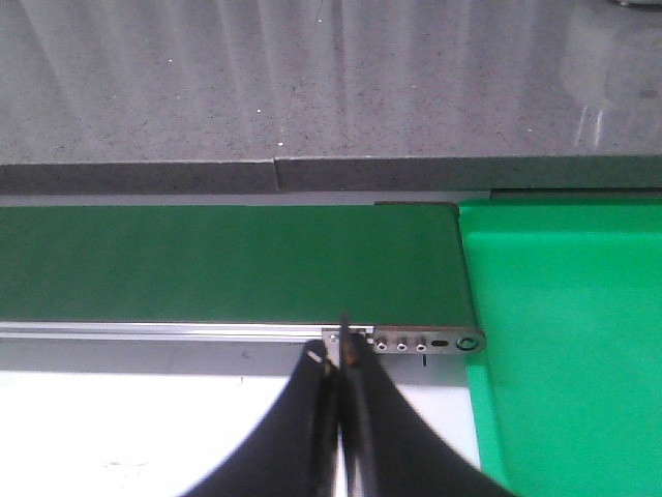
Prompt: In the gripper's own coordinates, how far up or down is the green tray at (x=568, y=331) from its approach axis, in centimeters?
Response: down by 16.3 centimeters

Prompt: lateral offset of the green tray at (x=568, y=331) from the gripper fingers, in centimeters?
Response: right by 20.4 centimeters

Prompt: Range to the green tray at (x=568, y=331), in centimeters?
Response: 44.6 centimeters

